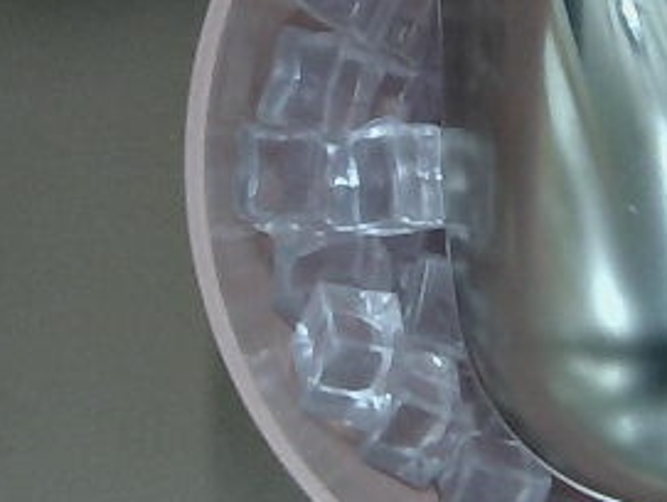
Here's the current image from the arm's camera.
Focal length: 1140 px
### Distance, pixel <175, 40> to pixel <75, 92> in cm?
Approximately 3.1 cm.

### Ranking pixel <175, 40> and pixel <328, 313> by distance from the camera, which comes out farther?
Pixel <175, 40>.

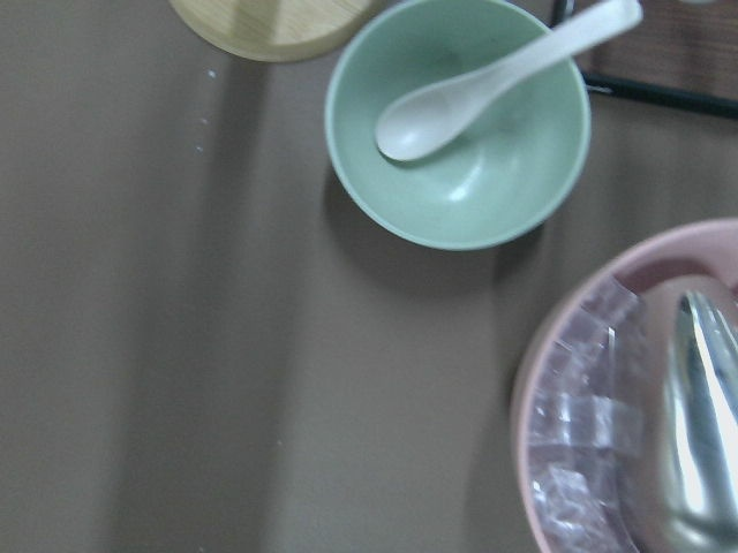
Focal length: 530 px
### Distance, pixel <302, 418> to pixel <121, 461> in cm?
Approximately 10.8 cm.

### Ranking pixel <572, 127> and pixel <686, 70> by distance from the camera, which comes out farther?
Pixel <686, 70>.

